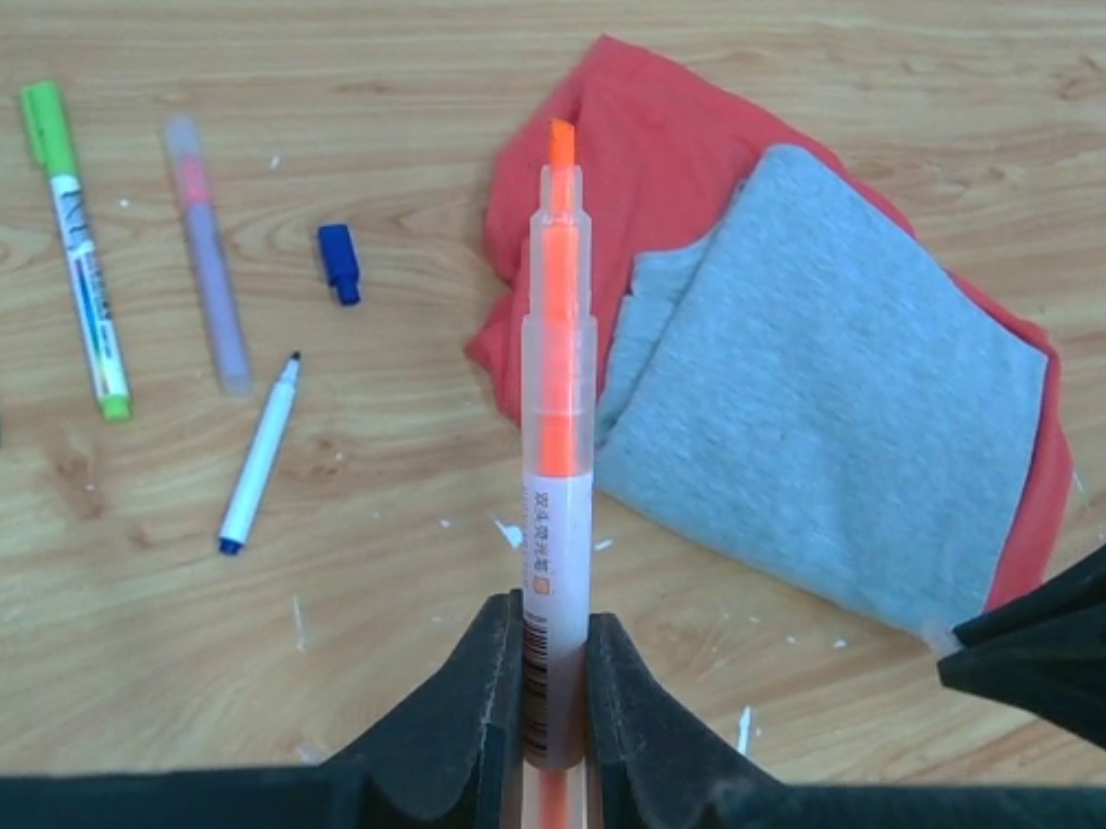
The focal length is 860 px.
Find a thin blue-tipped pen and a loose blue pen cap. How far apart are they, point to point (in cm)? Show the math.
Thin blue-tipped pen: at (258, 451), depth ≈ 33.3 cm
Loose blue pen cap: at (344, 264), depth ≈ 35.8 cm
Offset across the image ≈ 8.4 cm
Depth offset = 35.8 - 33.3 = 2.5 cm
Straight-line distance = √(offset across the image² + depth offset²) = √(8.4² + 2.5²) = 8.8 cm
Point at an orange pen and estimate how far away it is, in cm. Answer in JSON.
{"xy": [559, 401], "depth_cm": 11.2}
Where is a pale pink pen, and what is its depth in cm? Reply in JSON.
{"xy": [207, 253], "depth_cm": 34.2}
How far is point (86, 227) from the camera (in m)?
0.333
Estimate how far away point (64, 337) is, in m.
0.327
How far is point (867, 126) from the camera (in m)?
0.487
